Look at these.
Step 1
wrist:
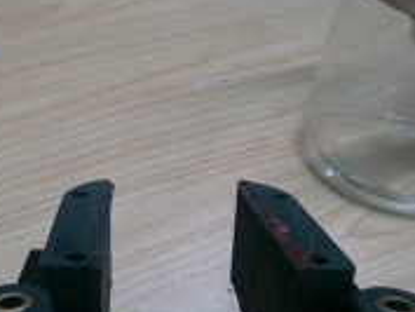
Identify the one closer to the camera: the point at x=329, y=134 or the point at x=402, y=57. The point at x=402, y=57.
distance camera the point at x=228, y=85 267 mm.
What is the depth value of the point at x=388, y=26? 180 mm.
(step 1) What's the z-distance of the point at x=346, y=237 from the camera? 197 mm.
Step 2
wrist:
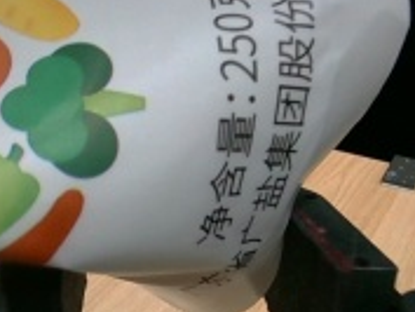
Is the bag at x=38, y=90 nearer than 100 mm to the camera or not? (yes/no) Yes.
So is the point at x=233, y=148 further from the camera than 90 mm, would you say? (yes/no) No.
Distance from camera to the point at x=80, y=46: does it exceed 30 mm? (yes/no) Yes.
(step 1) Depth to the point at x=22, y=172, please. 197 mm.
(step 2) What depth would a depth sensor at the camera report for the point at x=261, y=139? 68 mm.
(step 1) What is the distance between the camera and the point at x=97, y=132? 224 mm.
